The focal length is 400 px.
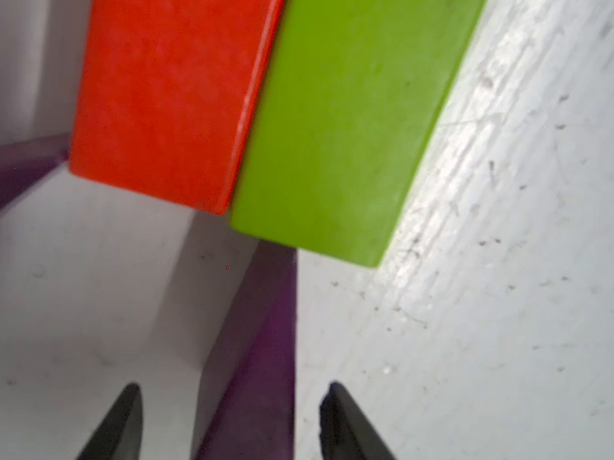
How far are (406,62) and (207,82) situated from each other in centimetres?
3.2

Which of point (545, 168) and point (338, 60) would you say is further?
point (545, 168)

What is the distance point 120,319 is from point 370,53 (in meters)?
0.093

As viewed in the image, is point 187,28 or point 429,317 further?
point 429,317

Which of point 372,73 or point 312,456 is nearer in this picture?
point 372,73

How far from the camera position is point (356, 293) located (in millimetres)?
116

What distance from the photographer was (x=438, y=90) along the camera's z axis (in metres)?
0.067

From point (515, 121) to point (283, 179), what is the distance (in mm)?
64

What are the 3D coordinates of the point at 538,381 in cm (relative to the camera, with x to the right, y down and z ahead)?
(6.4, 3.9, 13.5)

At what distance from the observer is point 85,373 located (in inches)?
4.54

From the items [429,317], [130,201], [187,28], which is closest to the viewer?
[187,28]

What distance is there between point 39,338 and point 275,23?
0.351 ft

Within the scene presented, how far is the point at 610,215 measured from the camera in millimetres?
116

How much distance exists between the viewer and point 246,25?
0.058 meters

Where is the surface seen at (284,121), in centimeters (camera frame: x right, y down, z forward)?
(-0.4, -1.7, 6.5)

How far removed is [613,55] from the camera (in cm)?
9.9

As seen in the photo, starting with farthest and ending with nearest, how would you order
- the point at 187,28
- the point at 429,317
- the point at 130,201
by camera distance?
the point at 429,317 > the point at 130,201 > the point at 187,28

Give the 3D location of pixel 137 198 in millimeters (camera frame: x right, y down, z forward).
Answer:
(-44, -7, 96)

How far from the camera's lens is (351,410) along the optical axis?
9.1 centimetres

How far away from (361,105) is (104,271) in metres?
0.080

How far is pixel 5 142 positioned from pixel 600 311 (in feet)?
0.530

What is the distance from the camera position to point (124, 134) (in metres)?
0.062

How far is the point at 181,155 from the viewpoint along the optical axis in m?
0.065
